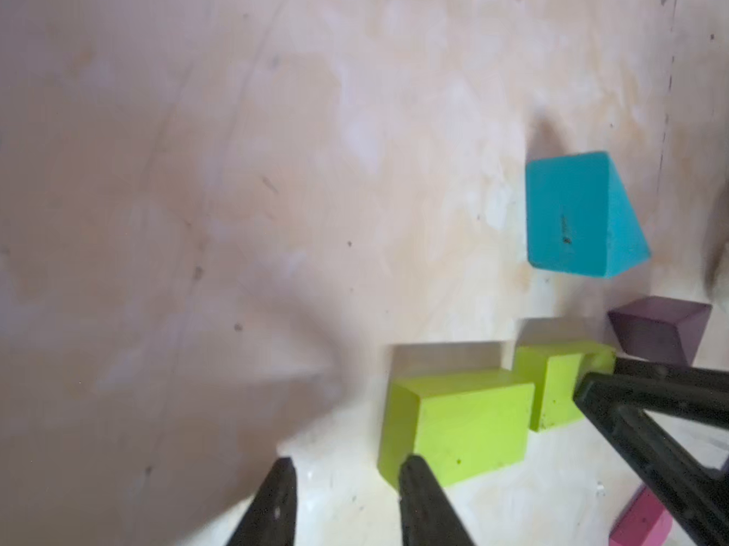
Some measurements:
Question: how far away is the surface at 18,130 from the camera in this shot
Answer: 0.061 m

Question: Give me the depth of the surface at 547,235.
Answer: 0.147 m

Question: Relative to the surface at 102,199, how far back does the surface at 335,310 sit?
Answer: 0.034 m

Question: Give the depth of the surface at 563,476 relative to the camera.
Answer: 0.198 m

